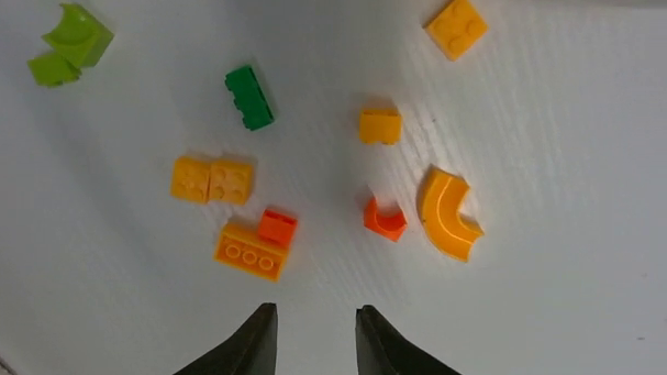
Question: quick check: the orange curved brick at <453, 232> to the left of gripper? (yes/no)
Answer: no

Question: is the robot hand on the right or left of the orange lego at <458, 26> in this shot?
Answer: left

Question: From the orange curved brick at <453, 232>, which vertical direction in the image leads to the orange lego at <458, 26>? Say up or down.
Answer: up

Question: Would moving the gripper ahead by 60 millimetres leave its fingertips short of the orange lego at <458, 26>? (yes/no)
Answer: yes

